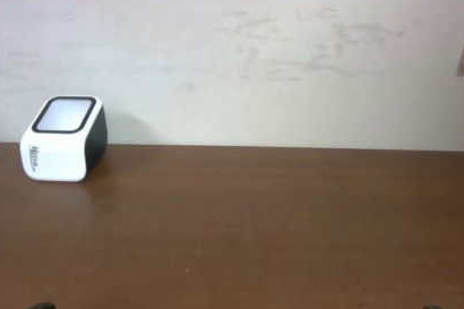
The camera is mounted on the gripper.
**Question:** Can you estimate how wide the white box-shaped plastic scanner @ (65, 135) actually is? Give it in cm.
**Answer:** 11.7 centimeters.

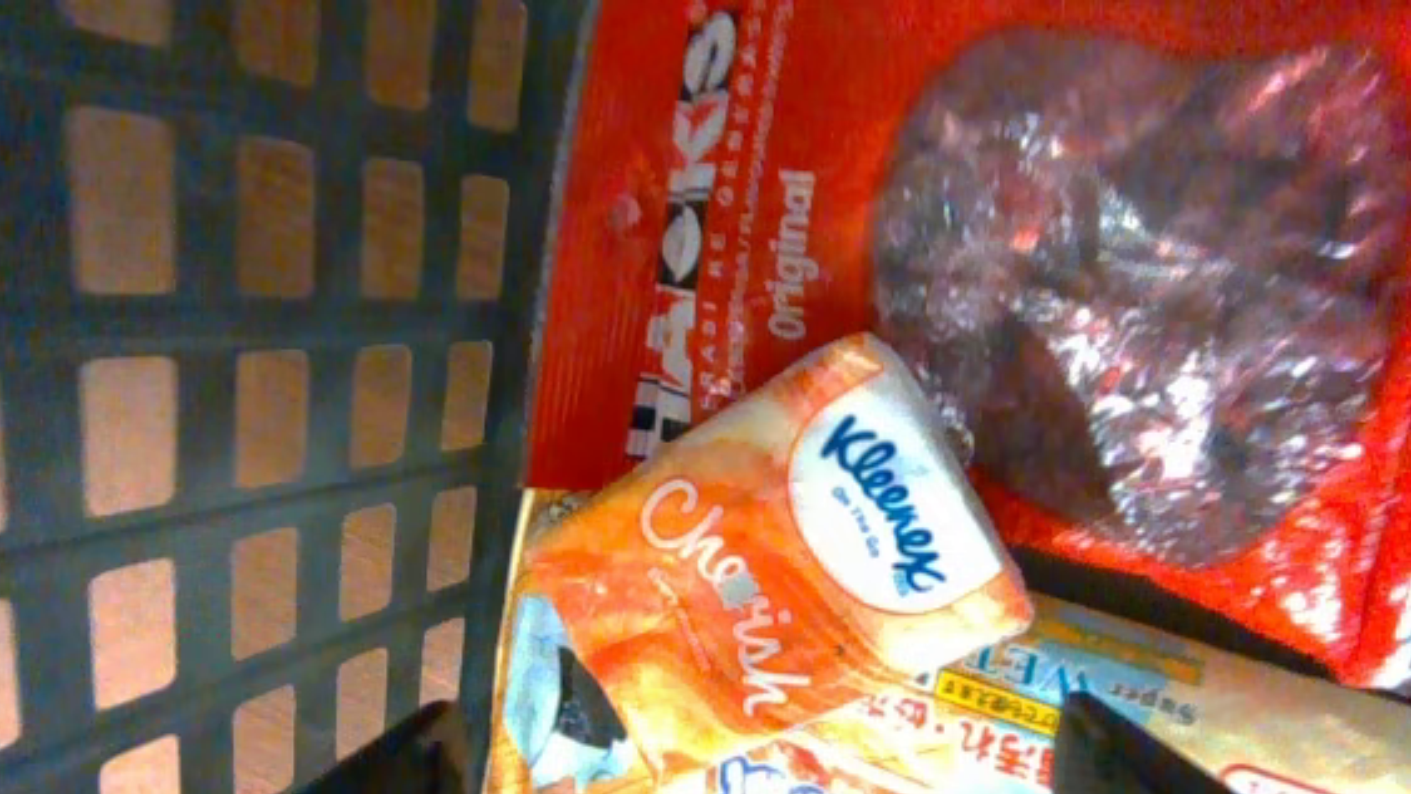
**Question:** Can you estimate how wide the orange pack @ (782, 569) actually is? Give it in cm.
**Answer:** 5.3 centimeters.

